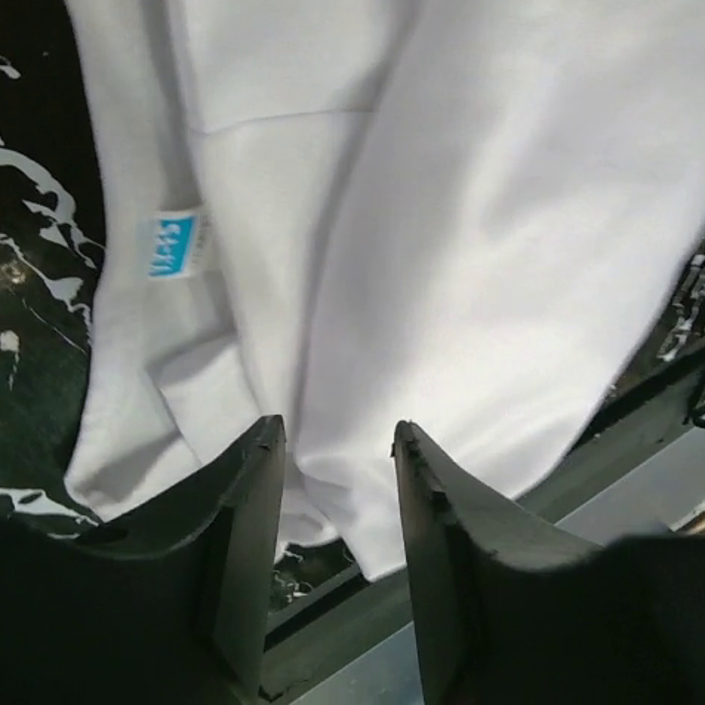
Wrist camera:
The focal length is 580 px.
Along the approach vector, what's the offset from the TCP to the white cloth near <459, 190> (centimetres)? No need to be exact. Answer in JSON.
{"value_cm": 4}
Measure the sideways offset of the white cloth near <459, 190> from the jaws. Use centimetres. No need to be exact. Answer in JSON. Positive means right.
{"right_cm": 3}
